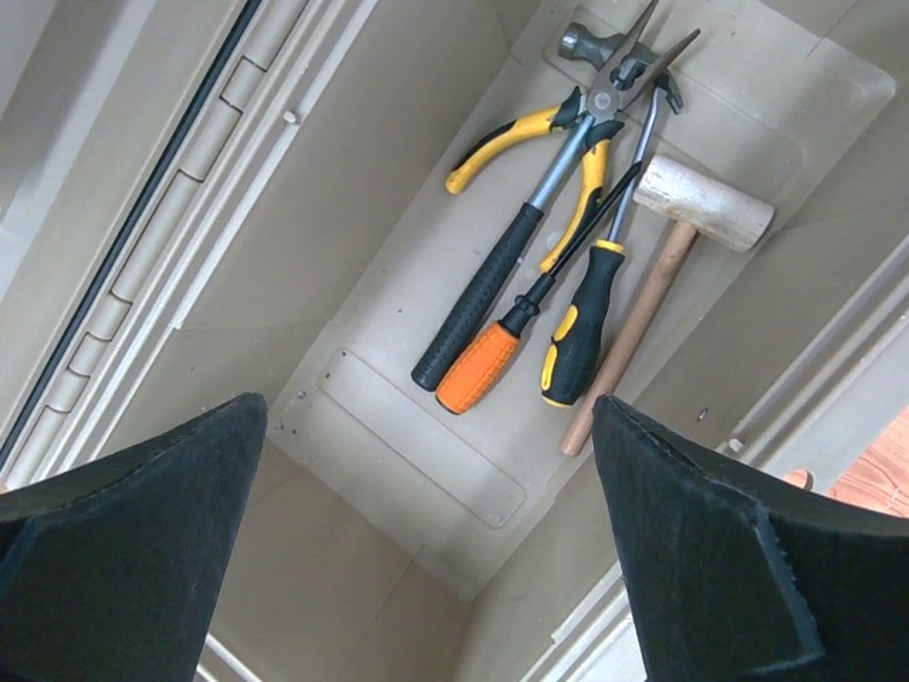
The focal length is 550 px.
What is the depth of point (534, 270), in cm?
35.3
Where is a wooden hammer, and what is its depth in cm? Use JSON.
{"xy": [702, 205], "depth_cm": 30.6}
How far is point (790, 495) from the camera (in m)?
0.082
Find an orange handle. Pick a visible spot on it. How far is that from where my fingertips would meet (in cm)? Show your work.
Where the fingertips would meet: at (426, 410), depth ≈ 14.9 cm
Orange handle: at (480, 363), depth ≈ 34.3 cm
Ahead = object depth - fingertip depth = 34.3 - 14.9 = 19.4 cm
Right of the fingertips ≈ 2.5 cm
Down from the fingertips ≈ -0.4 cm
Straight-line distance = √(ahead² + right² + down²) = √(19.4² + 2.5² + (-0.4)²) = 19.6 cm
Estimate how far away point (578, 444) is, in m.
0.348
